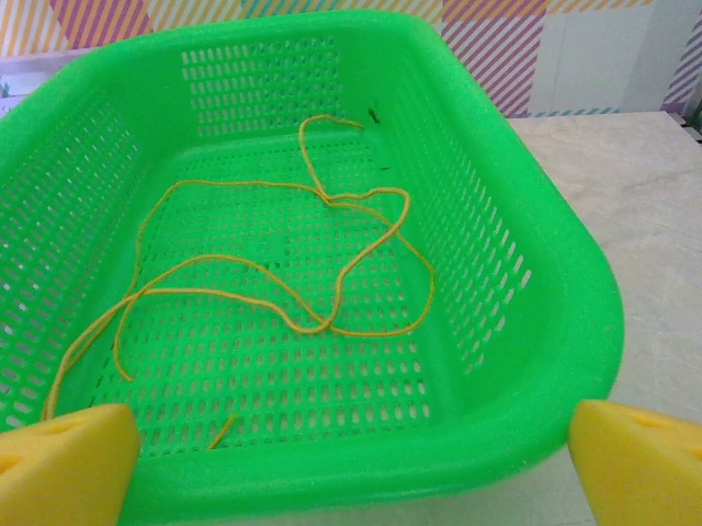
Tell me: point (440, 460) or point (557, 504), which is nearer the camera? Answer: Point (440, 460)
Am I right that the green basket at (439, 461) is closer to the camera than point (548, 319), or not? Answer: Yes
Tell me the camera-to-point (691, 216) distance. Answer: 0.280 m
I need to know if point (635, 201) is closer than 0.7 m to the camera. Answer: Yes
